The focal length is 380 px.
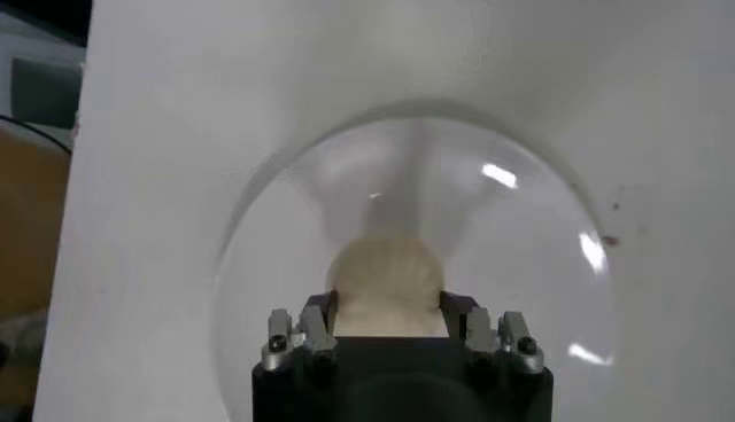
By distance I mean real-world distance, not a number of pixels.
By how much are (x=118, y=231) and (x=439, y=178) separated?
0.263 m

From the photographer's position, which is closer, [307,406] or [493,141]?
[307,406]

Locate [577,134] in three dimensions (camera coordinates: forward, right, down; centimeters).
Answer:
(33.2, 18.2, -6.9)

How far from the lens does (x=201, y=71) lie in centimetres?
30.4

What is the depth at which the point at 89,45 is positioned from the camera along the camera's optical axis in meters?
0.299

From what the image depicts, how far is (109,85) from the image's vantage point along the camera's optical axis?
30.0 centimetres

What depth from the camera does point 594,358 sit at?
0.320 metres

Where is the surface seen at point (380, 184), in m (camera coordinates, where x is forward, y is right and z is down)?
(0.304, 0.007, -0.023)

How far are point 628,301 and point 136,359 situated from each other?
0.433m

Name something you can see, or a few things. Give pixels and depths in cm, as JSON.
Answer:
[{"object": "white plate", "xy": [523, 265], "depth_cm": 31.6}]

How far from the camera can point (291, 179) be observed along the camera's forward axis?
0.291m

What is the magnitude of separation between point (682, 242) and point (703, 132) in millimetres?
103

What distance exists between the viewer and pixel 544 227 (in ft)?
1.011

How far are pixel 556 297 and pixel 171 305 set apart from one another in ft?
1.050

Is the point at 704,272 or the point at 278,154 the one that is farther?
the point at 704,272

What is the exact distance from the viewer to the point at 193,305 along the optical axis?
308mm

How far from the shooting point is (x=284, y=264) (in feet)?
0.990

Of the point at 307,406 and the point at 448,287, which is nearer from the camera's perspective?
the point at 307,406
